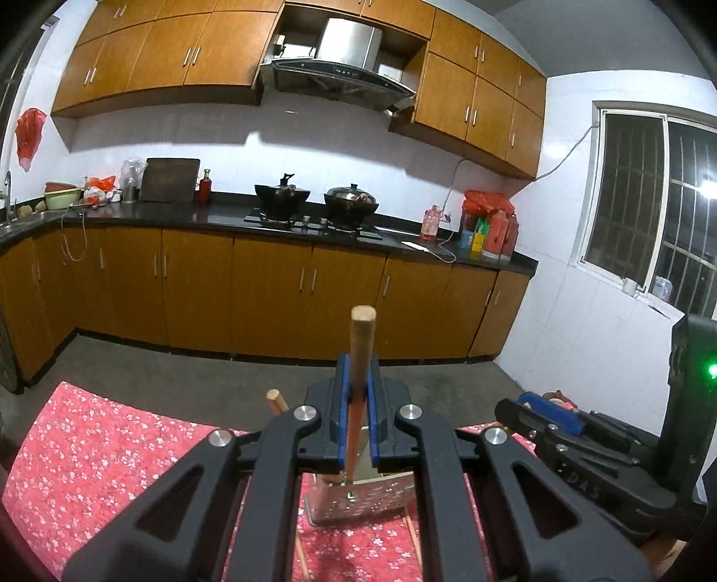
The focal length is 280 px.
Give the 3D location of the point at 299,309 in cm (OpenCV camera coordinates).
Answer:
(-29.7, 8.9, 139.6)

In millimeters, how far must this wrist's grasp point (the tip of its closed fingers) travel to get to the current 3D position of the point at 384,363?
1646

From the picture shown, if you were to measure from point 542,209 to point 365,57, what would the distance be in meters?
1.603

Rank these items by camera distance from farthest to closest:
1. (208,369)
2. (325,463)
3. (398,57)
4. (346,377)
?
(398,57)
(208,369)
(346,377)
(325,463)

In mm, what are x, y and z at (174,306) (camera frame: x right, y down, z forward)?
(-954, 76, 1205)

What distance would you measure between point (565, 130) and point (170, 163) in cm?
278.1

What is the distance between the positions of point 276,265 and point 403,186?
1118 millimetres

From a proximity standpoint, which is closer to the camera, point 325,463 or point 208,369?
point 325,463

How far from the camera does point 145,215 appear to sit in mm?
1047

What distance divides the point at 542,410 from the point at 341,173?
5.923 feet

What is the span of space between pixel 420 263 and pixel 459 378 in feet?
2.839

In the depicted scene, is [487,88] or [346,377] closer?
[346,377]

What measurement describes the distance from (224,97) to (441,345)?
6.908 ft

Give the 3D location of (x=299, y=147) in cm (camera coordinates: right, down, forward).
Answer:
(-37.3, -93.6, 158.0)

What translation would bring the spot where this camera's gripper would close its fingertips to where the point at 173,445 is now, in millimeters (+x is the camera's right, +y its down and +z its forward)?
(-271, 191, 161)

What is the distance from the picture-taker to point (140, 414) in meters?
0.310

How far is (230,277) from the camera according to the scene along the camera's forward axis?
1.235 m

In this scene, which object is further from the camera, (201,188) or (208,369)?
(201,188)

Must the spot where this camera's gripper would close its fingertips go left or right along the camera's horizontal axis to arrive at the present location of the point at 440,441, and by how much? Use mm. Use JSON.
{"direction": "right", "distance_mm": 23}

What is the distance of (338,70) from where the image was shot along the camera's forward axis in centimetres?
106.7

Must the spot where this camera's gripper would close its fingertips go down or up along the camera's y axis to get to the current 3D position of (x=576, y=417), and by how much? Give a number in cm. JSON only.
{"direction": "down", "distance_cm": 5.6}

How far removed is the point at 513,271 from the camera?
65.60 inches

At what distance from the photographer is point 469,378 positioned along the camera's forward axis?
5.747ft

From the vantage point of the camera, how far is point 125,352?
115.7cm

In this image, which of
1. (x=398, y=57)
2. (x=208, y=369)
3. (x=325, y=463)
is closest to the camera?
(x=325, y=463)

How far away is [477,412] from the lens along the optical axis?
4.661 feet

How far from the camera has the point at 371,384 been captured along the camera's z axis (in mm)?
97
